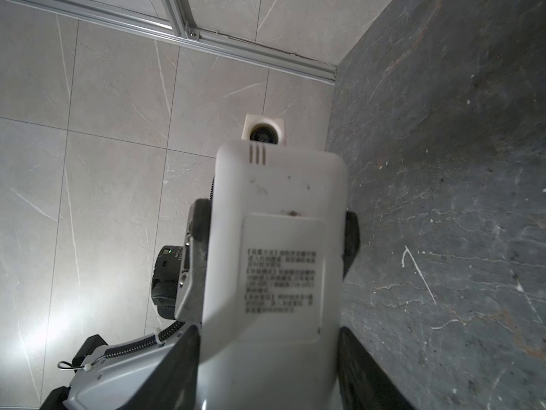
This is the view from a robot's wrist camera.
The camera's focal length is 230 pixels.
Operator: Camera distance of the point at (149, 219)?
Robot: 64.7 cm
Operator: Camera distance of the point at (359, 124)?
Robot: 45.3 cm
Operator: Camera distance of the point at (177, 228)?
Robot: 66.2 cm
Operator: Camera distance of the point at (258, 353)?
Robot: 7.6 cm
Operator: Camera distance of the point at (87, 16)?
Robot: 57.2 cm
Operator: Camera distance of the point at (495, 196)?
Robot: 19.7 cm
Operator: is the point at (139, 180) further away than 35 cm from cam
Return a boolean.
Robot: true
